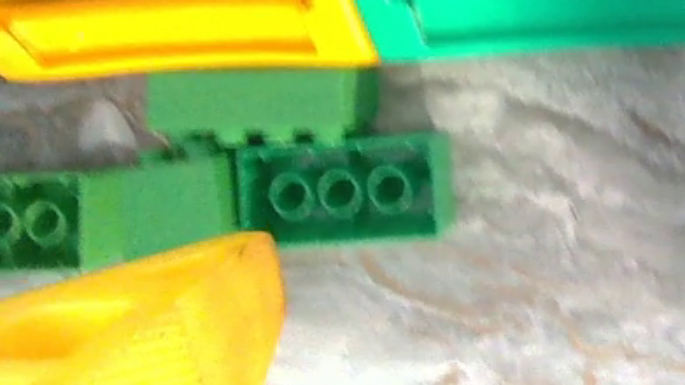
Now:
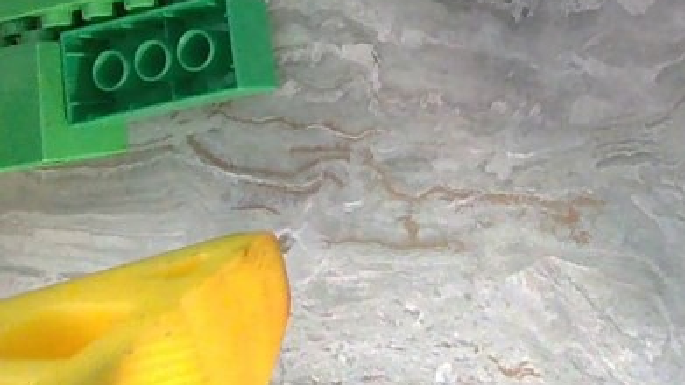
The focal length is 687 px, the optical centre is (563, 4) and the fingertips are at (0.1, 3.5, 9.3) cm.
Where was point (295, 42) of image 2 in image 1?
[487, 180]
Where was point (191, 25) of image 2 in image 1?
[386, 163]
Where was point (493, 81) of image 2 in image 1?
out of view
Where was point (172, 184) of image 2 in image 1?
[335, 297]
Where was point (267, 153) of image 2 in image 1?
[445, 285]
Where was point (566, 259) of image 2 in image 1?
out of view
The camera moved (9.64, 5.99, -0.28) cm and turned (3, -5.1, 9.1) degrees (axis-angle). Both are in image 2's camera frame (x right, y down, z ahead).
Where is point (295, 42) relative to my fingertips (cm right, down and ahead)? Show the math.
Match in image 1: (487, 180)
Lens distortion: small
Without the rotation = (487, 180) rotated by (-3, 5.1, -9.1) degrees = (579, 223)
Disparity in x = 579 − 295 = 284 px
Pixels from centre = 579 − 563 = 16 px
Depth = (focal length × move right − pixels from centre × move ahead) ÷ disparity = (687 × 9.64 − 16 × (-0.28)) ÷ 284 = (6622.68 − (-4.48)) ÷ 284 = 6627.16 ÷ 284 = 23.3 cm
Right of the camera = (x − centre x) × depth ÷ focal length = (295 − 563) × 23.3 ÷ 687 = -9.1 cm
Down from the camera = (y − centre y) × depth ÷ focal length = (42 − 4) × 23.3 ÷ 687 = 1.3 cm
From the fingertips = (right, down, depth) − fingertips = (-9.1, 1.3, 23.3) − (0.1, 3.5, 9.3) = (-9.2, -2.2, 14.0) cm
Between the fingers? no
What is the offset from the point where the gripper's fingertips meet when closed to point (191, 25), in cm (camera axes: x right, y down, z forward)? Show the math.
Match in image 1: (386, 163)
Lens distortion: small
Without the rotation = (386, 163) rotated by (-3, 5.1, -9.1) degrees = (478, 219)
Disparity in x = 478 − 191 = 287 px
Pixels from centre = 478 − 563 = -85 px
Depth = (focal length × move right − pixels from centre × move ahead) ÷ disparity = (687 × 9.64 − (-85) × (-0.28)) ÷ 287 = (6622.68 − 23.8) ÷ 287 = 6598.88 ÷ 287 = 23.0 cm
Right of the camera = (x − centre x) × depth ÷ focal length = (191 − 563) × 23.0 ÷ 687 = -12.5 cm
Down from the camera = (y − centre y) × depth ÷ focal length = (25 − 4) × 23.0 ÷ 687 = 0.7 cm
From the fingertips = (right, down, depth) − fingertips = (-12.5, 0.7, 23.0) − (0.1, 3.5, 9.3) = (-12.6, -2.8, 13.7) cm
Between the fingers? no
